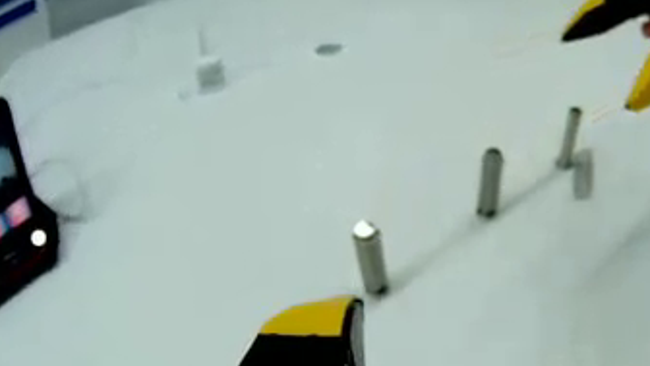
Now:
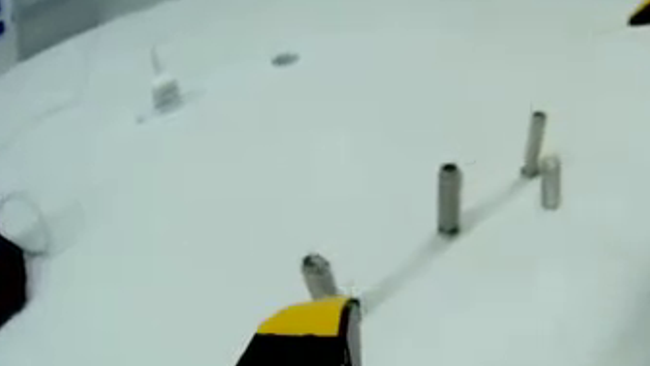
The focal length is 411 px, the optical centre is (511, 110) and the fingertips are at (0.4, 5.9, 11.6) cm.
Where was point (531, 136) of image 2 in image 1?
[567, 130]
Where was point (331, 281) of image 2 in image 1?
[379, 248]
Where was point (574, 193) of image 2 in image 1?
[605, 185]
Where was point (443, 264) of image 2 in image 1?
[479, 245]
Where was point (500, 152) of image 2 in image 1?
[535, 142]
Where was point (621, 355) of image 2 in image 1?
[643, 339]
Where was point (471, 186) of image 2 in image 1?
[509, 172]
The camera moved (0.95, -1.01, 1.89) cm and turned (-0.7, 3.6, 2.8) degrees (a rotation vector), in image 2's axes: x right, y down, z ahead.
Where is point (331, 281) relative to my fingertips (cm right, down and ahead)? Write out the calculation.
Match in image 1: (379, 248)
Lens distortion: too large to triangulate
Depth ≈ 18.3 cm
Right of the camera ≈ -9.2 cm
Down from the camera ≈ 8.7 cm
From the fingertips = (right, down, depth) - fingertips = (-9.2, 8.7, 18.3) - (0.4, 5.9, 11.6) = (-9.6, 2.8, 6.7) cm
Would the fingertips close on that exact spot? no
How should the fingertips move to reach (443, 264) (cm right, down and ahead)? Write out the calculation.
Match in image 1: (479, 245)
Lens distortion: too large to triangulate
Depth ≈ 25.2 cm
Right of the camera ≈ -4.4 cm
Down from the camera ≈ 10.0 cm
From the fingertips = (right, down, depth) - fingertips = (-4.4, 10.0, 25.2) - (0.4, 5.9, 11.6) = (-4.8, 4.1, 13.6) cm
Would the fingertips close on that exact spot? no
